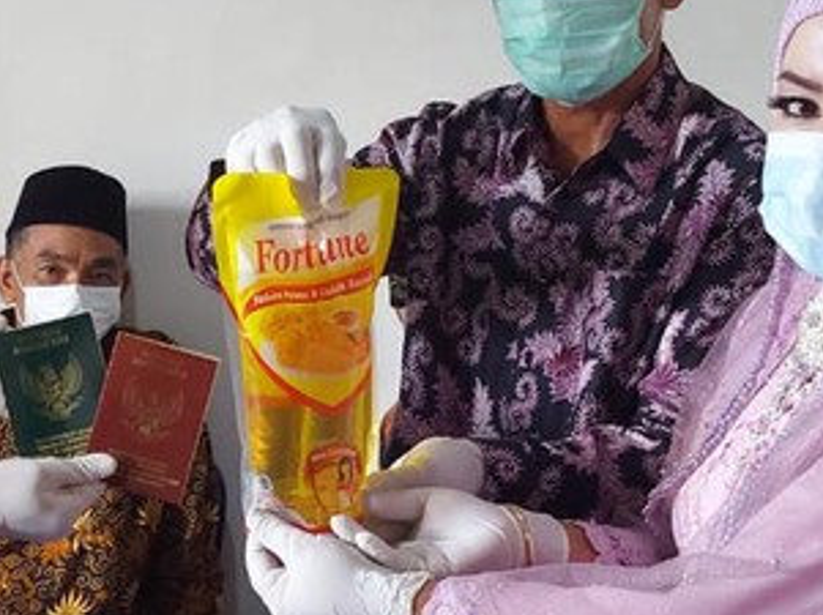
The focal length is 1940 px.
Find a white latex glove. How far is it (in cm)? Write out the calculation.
Location: (455, 534)
Edge pixels: (329, 523), (567, 542)
Span in pixels = √((567 − 329)² + (542 − 523)²) = 239 px
Physical span ≈ 18.5 cm
Depth = focal length × physical span ÷ span in pixels = 1940 × 18.5 ÷ 239 = 150.2 cm
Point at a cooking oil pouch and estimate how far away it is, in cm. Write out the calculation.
Location: (304, 332)
Edge pixels: (285, 176), (315, 528)
Span in pixels = √((315 − 285)² + (528 − 176)²) = 353 px
Physical span ≈ 28.8 cm
Depth = focal length × physical span ÷ span in pixels = 1940 × 28.8 ÷ 353 = 158.3 cm
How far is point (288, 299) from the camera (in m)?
1.57
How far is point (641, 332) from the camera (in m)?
1.64
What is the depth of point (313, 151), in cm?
161.5
